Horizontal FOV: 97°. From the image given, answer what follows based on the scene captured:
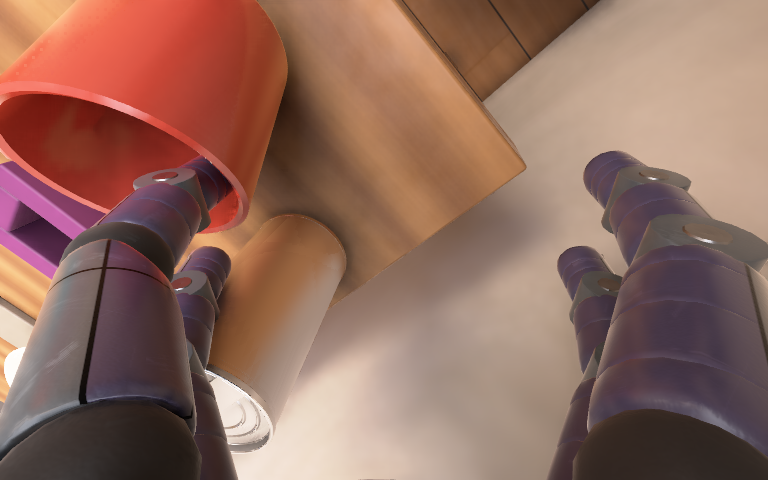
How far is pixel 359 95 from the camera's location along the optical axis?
0.186 metres

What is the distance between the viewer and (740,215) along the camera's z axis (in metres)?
0.170

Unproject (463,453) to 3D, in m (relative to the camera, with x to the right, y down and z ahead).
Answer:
(0.043, 0.116, 0.187)

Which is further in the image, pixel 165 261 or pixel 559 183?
pixel 559 183

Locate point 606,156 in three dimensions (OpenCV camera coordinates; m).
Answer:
(0.085, -0.032, 0.131)

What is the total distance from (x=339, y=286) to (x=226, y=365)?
0.127 metres

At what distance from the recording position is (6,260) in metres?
0.314

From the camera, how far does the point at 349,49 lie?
0.577ft

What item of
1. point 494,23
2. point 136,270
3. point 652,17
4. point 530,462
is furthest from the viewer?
point 494,23

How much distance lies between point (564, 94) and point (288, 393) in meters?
0.516

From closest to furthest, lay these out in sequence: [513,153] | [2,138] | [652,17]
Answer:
[2,138]
[513,153]
[652,17]

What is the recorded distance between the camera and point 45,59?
9.8 cm

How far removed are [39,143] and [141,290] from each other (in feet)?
0.383

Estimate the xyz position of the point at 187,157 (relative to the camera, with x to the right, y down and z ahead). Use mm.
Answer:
(-103, -43, 180)

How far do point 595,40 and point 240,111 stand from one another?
646mm

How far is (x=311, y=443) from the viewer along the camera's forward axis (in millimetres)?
305

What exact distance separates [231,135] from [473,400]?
19.3 cm

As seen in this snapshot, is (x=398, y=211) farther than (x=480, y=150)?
Yes

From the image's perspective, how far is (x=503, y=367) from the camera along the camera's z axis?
20.9 centimetres

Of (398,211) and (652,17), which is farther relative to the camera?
(652,17)

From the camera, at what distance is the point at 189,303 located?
128 millimetres

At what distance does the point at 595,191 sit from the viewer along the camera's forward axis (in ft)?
0.421

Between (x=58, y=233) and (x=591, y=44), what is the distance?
0.722 meters
